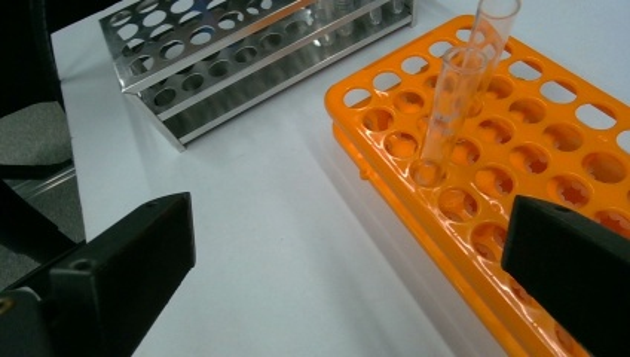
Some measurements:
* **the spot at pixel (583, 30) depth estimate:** 260 millimetres
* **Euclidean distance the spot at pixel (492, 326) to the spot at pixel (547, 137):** 102 millimetres
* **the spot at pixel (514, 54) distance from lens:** 197 millimetres
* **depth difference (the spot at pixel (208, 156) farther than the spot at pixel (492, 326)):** 110 millimetres
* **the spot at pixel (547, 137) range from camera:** 170 millimetres
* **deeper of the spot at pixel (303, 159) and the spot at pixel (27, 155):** the spot at pixel (27, 155)
